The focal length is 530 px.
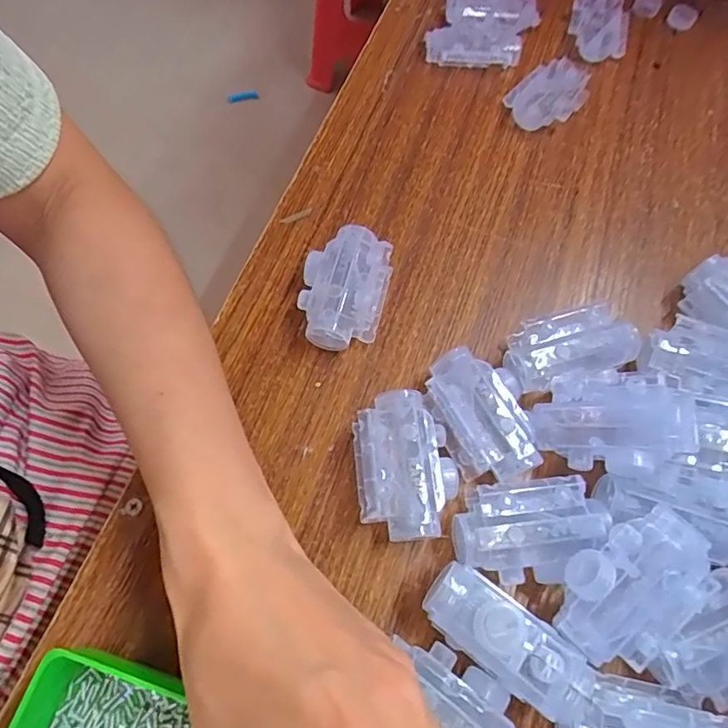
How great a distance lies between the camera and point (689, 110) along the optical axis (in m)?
0.375

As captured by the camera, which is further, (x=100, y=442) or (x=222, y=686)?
(x=100, y=442)

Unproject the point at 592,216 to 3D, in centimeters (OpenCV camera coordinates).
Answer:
(14.5, -9.4, 33.8)

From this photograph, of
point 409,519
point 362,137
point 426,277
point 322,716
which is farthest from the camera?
point 362,137

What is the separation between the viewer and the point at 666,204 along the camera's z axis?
34.5 cm

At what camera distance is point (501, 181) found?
0.347 meters

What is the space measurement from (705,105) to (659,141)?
2.26 inches

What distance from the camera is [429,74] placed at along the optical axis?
1.234 ft

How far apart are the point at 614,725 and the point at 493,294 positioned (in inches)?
8.36

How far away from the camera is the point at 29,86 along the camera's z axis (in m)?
0.245

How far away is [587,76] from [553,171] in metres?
0.080

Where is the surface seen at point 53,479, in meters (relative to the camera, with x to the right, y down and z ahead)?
(-0.201, 0.075, 0.345)

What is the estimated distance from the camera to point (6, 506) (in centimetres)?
32.8

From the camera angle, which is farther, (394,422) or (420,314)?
(420,314)

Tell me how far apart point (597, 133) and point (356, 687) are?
1.197 feet

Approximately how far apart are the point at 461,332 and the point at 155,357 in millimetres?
165

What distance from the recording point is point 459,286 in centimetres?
31.7

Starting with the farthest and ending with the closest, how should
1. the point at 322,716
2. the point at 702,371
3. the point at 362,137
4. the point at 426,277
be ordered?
the point at 362,137
the point at 426,277
the point at 702,371
the point at 322,716

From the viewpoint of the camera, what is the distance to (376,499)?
240 millimetres

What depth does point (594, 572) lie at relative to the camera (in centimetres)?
22.1

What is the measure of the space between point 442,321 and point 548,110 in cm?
18.1

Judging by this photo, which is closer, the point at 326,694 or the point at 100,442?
the point at 326,694

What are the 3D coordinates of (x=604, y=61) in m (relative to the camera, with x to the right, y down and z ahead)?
(0.176, -0.221, 0.388)
